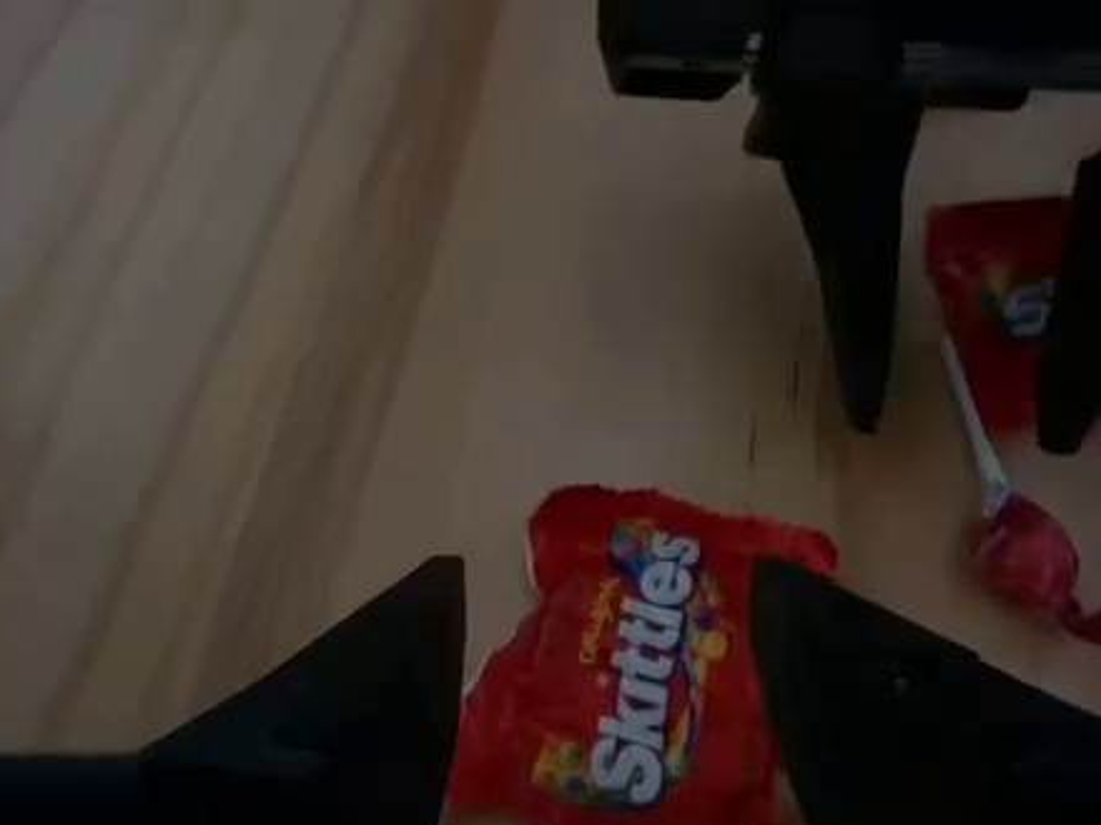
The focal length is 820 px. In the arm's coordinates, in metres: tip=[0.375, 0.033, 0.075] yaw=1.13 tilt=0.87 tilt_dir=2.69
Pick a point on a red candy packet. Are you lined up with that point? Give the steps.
Red candy packet: at (615, 751)
Where the gripper would land, going straight down: (595, 708)
Error right in the picture ≈ 0.003 m
Error up in the picture ≈ -0.007 m
Picture right, in the arm's axes = (cos(yaw), sin(yaw)) = (cos(1.13), sin(1.13)) = (0.427, 0.904)
Picture up, in the arm's axes = (-sin(yaw), cos(yaw)) = (-0.904, 0.427)
Move = error right × picture right + error up × picture up = 0.003 × (0.427, 0.904) + (-0.007) × (-0.904, 0.427) = (0.008, 0.000) m
Target = tip + move = (0.375, 0.033) + (0.008, 0.000) = (0.383, 0.033) m
Distance to move = √(0.008² + 0.000²) = 0.008 m
Lined up (within 0.02 m)? 0.008 < 0.02, so yes
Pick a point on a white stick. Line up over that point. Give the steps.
White stick: at (986, 465)
Where the gripper would land, going straight down: (595, 708)
Error right in the picture ≈ 0.099 m
Error up in the picture ≈ 0.060 m
Picture right, in the arm's axes = (cos(yaw), sin(yaw)) = (cos(1.13), sin(1.13)) = (0.427, 0.904)
Picture up, in the arm's axes = (-sin(yaw), cos(yaw)) = (-0.904, 0.427)
Move = error right × picture right + error up × picture up = 0.099 × (0.427, 0.904) + 0.060 × (-0.904, 0.427) = (-0.012, 0.115) m
Target = tip + move = (0.375, 0.033) + (-0.012, 0.115) = (0.363, 0.148) m
Distance to move = √((-0.012)² + 0.115²) = 0.116 m
Lined up to begin with (within 0.02 m)? 0.116 ≥ 0.02, so no
